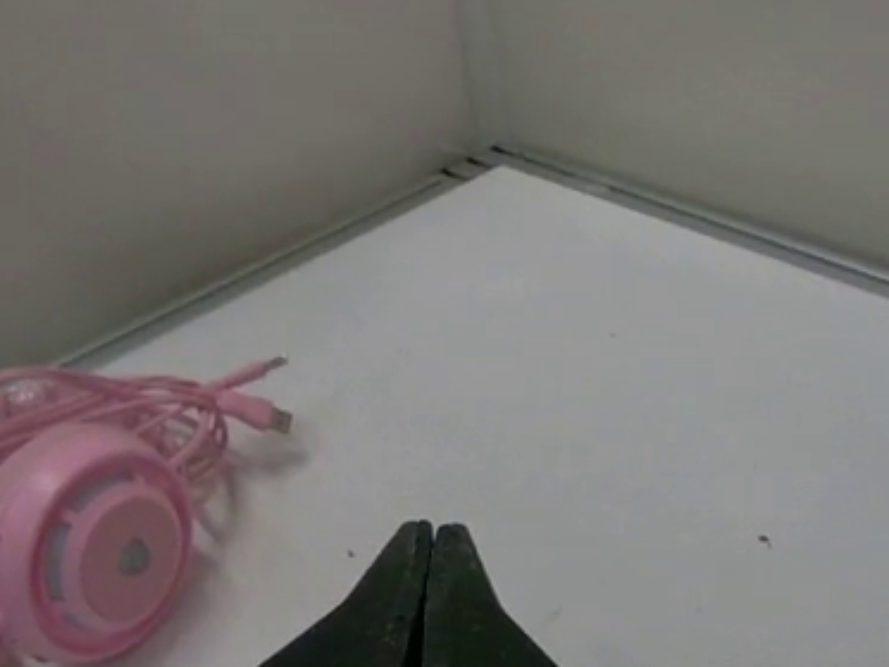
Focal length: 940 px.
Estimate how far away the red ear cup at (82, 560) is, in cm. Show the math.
True size ~ 10.1 cm
Edges: (82, 425), (82, 661)
Size in the image = 661 - 425 = 236 px
Distance from the camera = focal length * true size / size in the image = 940 * 10.1 / 236 = 40.2 cm
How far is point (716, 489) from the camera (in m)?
0.463
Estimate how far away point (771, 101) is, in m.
0.628
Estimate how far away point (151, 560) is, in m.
0.411
